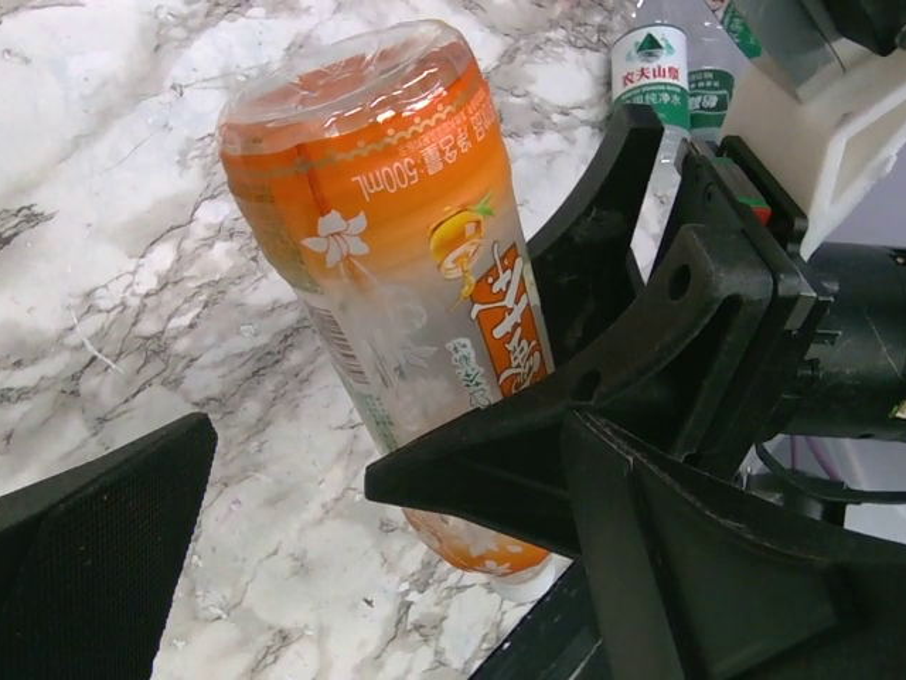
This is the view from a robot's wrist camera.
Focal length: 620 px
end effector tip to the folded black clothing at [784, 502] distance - not in frame
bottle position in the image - [391, 240]
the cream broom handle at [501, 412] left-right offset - not visible
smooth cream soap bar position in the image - not in the image
